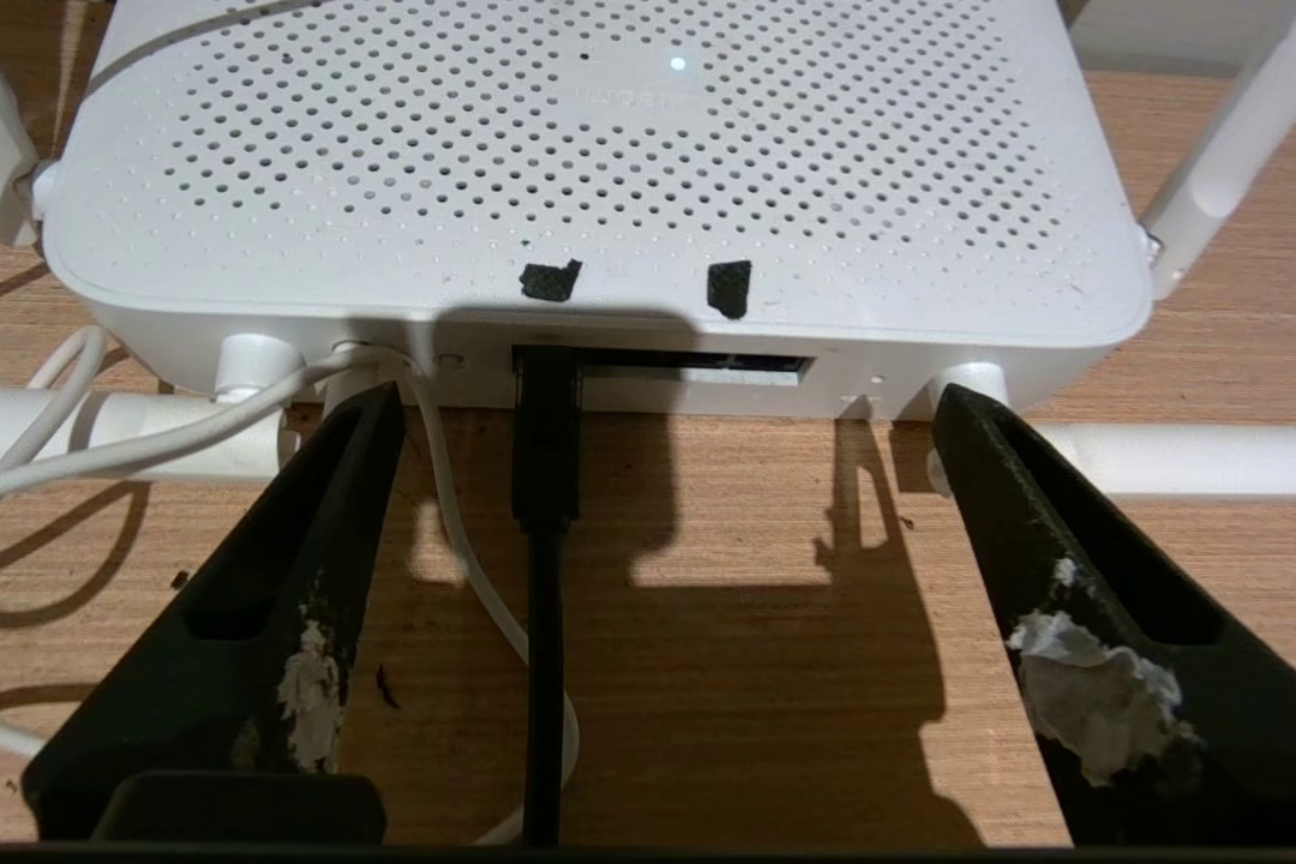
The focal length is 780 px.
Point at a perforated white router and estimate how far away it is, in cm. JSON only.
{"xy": [340, 157], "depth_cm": 13.6}
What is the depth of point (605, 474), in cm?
15.6
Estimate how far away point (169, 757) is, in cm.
6.4
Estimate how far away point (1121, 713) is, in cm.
7.9
